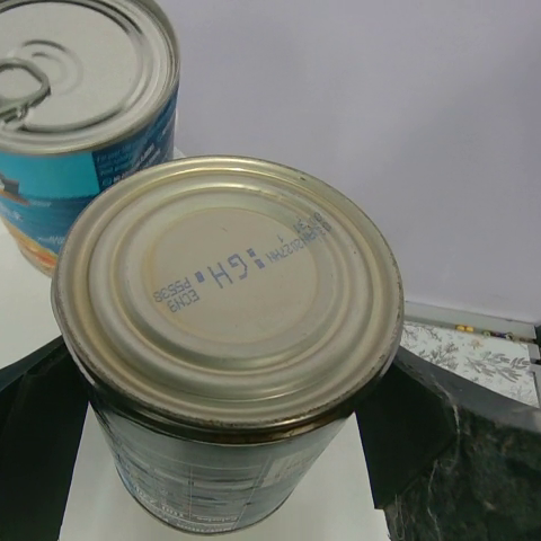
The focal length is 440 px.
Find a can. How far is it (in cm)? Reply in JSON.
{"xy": [227, 293], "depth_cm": 10.1}
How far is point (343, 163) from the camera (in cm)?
41.7
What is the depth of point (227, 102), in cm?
37.6
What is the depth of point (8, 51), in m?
0.14
